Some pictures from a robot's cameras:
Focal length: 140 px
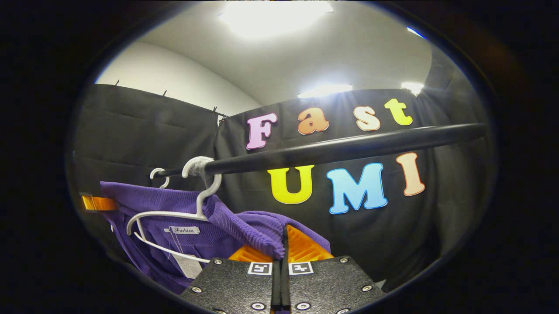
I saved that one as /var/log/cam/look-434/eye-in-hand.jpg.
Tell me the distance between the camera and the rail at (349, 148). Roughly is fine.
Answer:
11 cm.
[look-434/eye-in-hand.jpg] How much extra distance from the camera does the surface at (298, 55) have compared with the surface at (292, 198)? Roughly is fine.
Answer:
Estimated 64 cm.
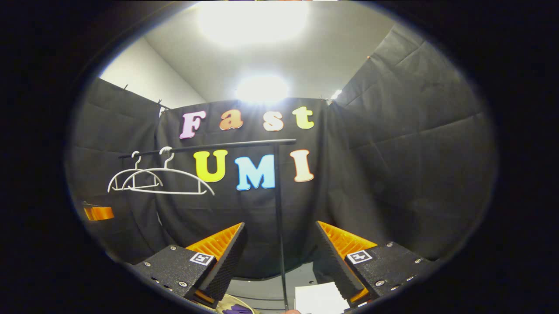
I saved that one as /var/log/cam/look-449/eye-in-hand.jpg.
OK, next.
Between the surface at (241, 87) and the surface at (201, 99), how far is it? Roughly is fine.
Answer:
It comes to 102 cm.
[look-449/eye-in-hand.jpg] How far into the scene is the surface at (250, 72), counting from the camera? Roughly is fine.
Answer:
209 cm from the camera.
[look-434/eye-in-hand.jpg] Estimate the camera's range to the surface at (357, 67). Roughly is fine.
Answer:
The depth is 163 cm.
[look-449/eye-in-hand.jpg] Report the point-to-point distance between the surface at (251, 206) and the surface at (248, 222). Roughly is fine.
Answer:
I'd say 16 cm.
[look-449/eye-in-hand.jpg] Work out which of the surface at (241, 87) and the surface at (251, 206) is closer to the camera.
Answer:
Looks like the surface at (251, 206).
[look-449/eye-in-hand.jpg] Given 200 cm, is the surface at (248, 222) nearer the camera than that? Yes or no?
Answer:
Yes
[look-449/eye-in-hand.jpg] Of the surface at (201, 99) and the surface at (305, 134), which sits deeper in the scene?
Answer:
That would be the surface at (201, 99).
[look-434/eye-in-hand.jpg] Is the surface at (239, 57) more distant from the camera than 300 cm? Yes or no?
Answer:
No
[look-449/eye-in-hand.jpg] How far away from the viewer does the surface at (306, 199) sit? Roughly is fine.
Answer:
Around 109 cm.
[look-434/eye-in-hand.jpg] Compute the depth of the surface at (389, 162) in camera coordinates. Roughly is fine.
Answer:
I'd say 66 cm.
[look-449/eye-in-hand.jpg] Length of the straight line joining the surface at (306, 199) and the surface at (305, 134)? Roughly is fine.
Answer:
roughly 64 cm
